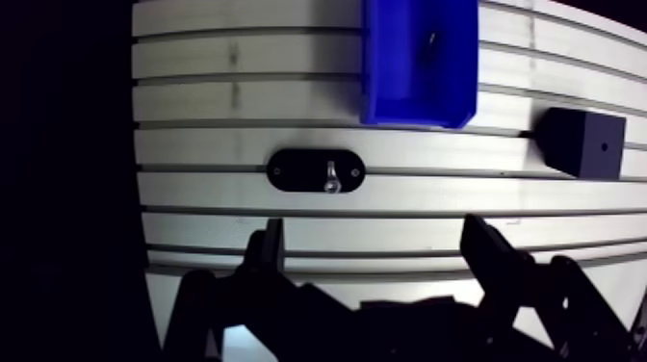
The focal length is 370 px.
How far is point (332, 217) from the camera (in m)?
0.414
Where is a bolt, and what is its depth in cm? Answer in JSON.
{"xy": [330, 176], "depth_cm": 37.2}
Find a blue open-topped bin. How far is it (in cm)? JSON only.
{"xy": [414, 110], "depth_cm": 36.2}
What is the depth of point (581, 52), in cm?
35.7
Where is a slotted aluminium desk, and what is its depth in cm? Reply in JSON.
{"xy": [242, 95], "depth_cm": 38.1}
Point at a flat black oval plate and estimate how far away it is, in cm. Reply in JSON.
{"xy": [293, 171], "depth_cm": 38.5}
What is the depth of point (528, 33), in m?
0.356
